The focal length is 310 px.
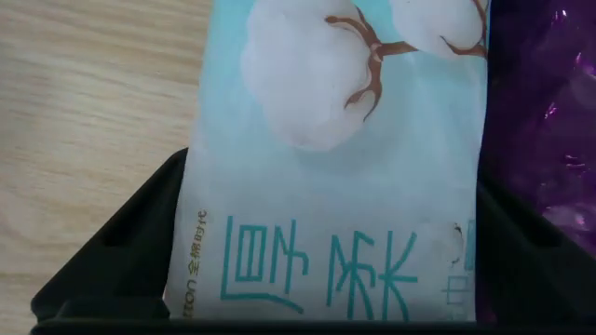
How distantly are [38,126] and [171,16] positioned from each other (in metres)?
0.089

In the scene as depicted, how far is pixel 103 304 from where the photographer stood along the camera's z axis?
0.200 feet

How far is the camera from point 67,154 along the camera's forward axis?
5.98 inches

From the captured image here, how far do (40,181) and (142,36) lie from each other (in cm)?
9.0

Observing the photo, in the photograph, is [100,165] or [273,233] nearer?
[273,233]

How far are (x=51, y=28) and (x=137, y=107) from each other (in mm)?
61

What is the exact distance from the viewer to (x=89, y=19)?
160 millimetres

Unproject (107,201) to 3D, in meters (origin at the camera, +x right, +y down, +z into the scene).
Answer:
(-0.095, 0.018, 0.152)

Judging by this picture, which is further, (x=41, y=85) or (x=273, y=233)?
(x=41, y=85)

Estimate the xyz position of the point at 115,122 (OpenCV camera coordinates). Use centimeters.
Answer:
(-9.4, -2.3, 15.6)

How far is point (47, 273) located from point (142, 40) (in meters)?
0.126

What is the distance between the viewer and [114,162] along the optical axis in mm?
154

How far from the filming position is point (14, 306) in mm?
141

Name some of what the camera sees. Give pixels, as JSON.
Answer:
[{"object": "pale blue tissue pack", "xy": [336, 186]}]

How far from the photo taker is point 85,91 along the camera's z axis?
0.156 m

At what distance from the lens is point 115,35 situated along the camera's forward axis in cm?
16.1

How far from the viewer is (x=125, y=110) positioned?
0.158 meters

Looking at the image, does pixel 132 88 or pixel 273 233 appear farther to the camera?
pixel 132 88
